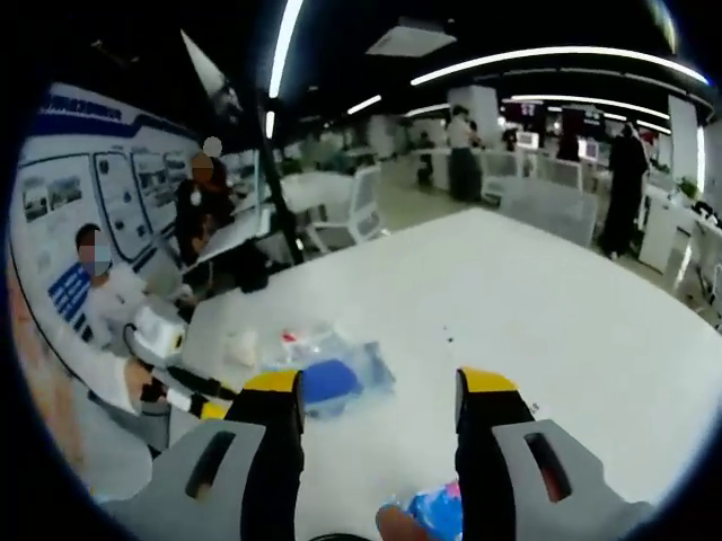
Operator: For this image, determine the depth of the point at (406, 180). [feet]
Robot: about 15.4 feet
Operator: Guess how far the point at (429, 151) is from the lens. [feet]
Robot: about 13.5 feet
Operator: From the camera's point of view, which is nearer: the point at (522, 103) or the point at (399, 153)?
Robot: the point at (522, 103)
Operator: What's the camera's distance to the point at (359, 191)? [feet]
Robot: about 4.8 feet
Operator: Would you say the point at (468, 105) lies more than 30 feet from where the camera is?
Robot: no
